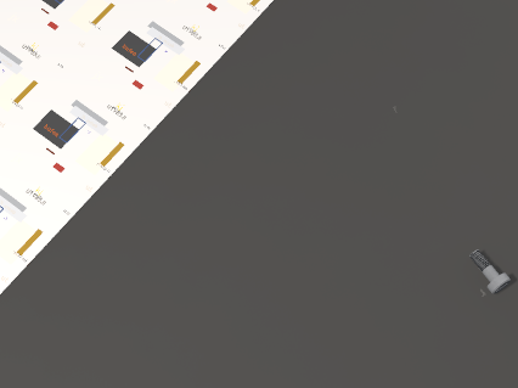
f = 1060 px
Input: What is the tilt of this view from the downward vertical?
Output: 25°
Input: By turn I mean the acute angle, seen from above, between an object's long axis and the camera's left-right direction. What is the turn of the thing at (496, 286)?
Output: 56°
